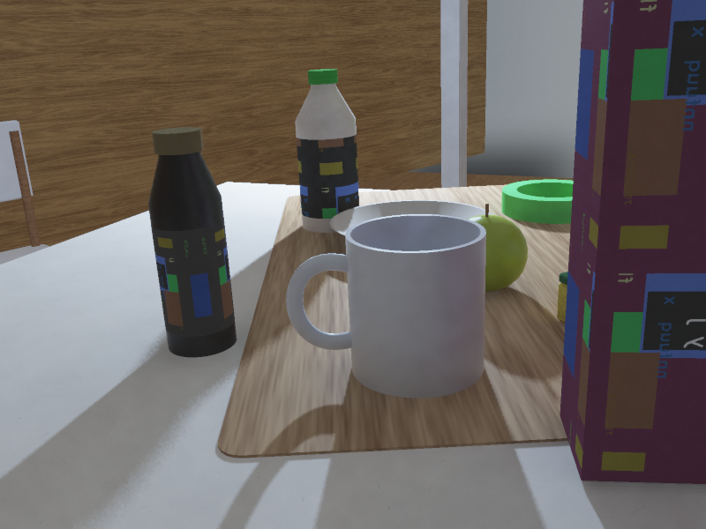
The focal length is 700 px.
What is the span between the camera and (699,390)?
0.294 m

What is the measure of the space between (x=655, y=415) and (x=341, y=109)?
0.476 meters

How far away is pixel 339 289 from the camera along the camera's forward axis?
56.3cm

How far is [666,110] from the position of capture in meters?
0.259

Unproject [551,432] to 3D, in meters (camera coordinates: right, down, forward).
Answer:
(0.100, 0.085, 0.353)

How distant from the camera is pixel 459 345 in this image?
38.7 cm

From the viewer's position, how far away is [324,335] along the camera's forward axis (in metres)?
0.415

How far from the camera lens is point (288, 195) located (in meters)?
0.910

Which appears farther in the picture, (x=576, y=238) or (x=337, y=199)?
(x=337, y=199)

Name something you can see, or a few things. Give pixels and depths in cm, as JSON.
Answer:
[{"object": "mug", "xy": [406, 303], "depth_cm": 37.4}, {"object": "bottle", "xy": [326, 152], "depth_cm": 69.8}]

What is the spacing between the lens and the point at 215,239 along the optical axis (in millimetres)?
444

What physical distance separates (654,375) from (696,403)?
23 mm

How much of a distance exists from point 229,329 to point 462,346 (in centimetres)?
16.4

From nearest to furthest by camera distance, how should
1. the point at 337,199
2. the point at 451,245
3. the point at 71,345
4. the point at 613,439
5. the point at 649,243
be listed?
the point at 649,243, the point at 613,439, the point at 451,245, the point at 71,345, the point at 337,199

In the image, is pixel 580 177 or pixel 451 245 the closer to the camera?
pixel 580 177

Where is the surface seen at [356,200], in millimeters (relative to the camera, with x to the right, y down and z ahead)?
(4, -67, 733)

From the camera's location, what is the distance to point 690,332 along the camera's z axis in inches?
11.26

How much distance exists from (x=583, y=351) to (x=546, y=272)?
281 millimetres
